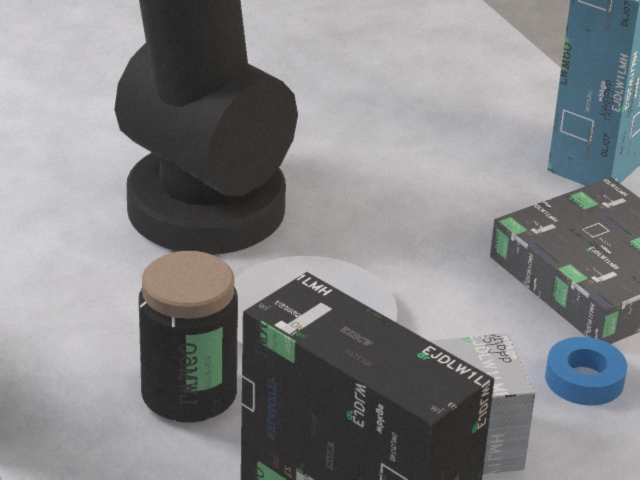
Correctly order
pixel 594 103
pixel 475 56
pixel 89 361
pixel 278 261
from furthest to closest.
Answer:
pixel 475 56 > pixel 594 103 > pixel 278 261 > pixel 89 361

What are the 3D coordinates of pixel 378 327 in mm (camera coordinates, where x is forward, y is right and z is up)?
(1107, 37, -56)

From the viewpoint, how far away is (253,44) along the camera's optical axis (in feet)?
6.015

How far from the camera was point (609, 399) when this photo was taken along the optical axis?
137.6cm

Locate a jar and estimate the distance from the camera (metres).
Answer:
[188,336], 1.283 metres

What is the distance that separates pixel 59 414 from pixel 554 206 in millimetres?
478

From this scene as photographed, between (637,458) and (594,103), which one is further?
(594,103)

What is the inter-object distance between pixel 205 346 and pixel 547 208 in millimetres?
383

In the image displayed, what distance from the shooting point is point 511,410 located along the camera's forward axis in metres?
1.271

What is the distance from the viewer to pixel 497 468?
130.3cm

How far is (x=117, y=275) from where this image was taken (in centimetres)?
149.2

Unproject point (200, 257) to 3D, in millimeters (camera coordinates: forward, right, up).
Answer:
(1318, -91, -13)

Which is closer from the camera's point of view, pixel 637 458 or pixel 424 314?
pixel 637 458

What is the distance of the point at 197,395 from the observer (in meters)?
1.318

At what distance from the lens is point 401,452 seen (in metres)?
1.064

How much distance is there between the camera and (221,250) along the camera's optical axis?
1516 millimetres

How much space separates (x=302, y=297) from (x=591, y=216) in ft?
1.523

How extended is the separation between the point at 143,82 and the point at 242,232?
0.156m
